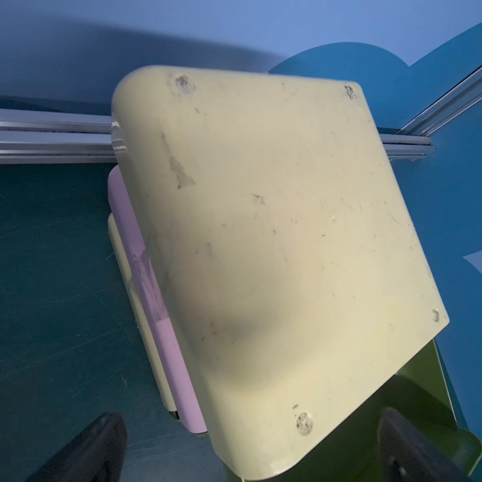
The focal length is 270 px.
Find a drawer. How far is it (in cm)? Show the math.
Location: (268, 229)
Edges: (203, 69), (337, 425)
Size in pixels = √((337 - 203)² + (425 - 69)²) = 380 px
Actual size ≈ 19.0 cm
Distance = focal length × actual size / size in pixels = 270 × 19.0 / 380 = 13.5 cm
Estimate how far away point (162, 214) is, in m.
0.129
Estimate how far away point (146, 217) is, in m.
0.132
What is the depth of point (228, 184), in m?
0.140
